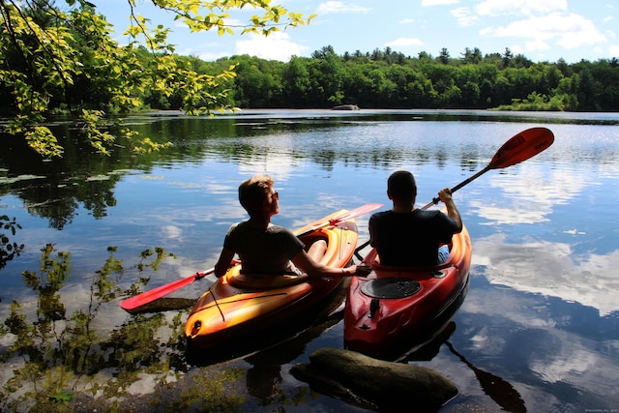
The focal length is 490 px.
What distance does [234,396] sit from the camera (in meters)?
3.41

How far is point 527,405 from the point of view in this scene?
3.36 m

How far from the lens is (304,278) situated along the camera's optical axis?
4457 millimetres

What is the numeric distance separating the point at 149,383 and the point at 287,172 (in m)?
10.6

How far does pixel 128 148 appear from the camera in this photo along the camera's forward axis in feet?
66.1

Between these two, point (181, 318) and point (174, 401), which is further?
point (181, 318)

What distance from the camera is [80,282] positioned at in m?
5.56

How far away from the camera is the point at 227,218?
8.61 m

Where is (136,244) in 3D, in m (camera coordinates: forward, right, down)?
(7.18, -2.54, 0.56)

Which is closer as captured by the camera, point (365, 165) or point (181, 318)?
point (181, 318)

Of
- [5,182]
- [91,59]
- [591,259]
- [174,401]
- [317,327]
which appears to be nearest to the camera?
[174,401]

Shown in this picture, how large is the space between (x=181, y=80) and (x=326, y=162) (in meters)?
10.1

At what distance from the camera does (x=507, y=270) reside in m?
6.07

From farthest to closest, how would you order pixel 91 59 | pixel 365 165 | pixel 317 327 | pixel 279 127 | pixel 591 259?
pixel 279 127
pixel 365 165
pixel 591 259
pixel 91 59
pixel 317 327

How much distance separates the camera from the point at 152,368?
12.3ft

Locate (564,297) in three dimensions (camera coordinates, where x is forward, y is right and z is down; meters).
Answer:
(5.27, 2.75, 0.98)

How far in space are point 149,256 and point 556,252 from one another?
18.3ft

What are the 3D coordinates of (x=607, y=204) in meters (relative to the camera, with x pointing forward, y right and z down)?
(9.75, 5.97, -0.04)

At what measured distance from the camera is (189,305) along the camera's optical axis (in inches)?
198

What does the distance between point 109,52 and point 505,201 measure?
7.84 m

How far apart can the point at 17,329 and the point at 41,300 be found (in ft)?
2.29

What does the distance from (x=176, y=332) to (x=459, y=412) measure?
251cm

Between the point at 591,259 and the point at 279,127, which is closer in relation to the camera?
the point at 591,259
